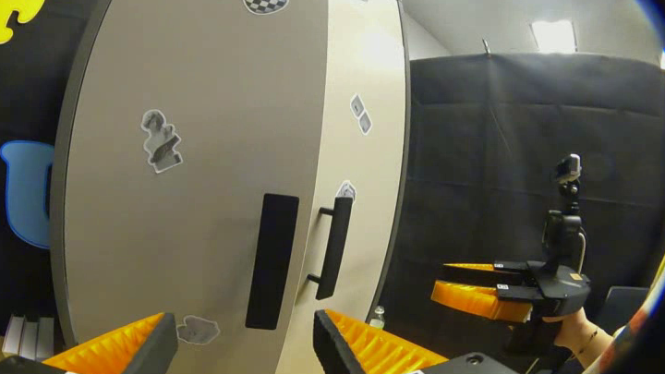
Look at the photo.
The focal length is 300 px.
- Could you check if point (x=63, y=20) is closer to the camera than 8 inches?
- no
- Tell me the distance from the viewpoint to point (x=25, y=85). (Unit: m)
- 0.395 meters
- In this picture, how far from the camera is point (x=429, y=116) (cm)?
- 152.5 centimeters
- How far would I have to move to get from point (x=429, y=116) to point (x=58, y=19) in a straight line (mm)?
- 1690 millimeters
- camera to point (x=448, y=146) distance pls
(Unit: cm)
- 146.4 centimeters
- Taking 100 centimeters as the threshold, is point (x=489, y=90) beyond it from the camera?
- yes
